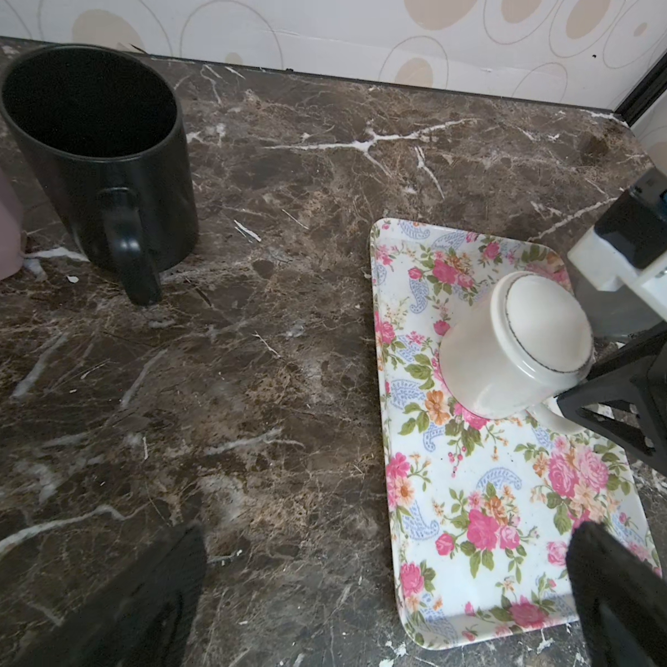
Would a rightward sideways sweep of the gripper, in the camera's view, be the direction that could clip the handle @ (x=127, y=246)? no
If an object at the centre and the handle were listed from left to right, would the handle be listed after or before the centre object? before
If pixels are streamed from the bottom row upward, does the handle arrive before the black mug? yes
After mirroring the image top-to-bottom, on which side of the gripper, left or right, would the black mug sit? left
